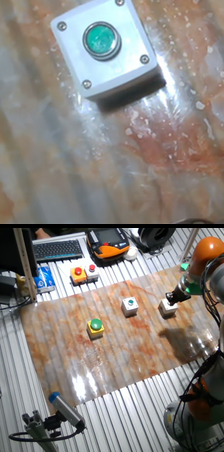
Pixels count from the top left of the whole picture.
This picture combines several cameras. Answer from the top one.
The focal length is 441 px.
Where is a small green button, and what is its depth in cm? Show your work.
Location: (105, 44)
Endpoints: (88, 27), (115, 54)
Size in pixels = √((115 − 88)² + (54 − 27)²) = 38 px
Physical size ≈ 3.0 cm
Depth = focal length × physical size / size in pixels = 441 × 3.0 / 38 = 34.8 cm
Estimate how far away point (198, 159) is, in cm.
42.8
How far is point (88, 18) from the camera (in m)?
0.364
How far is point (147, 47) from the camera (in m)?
0.364
